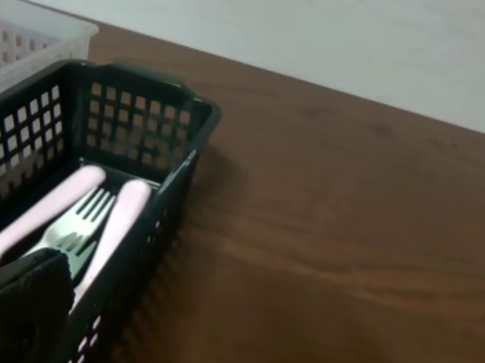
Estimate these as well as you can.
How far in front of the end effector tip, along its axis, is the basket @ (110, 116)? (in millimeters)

249 millimeters

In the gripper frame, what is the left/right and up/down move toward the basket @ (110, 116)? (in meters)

left by 0.132 meters and down by 0.066 meters

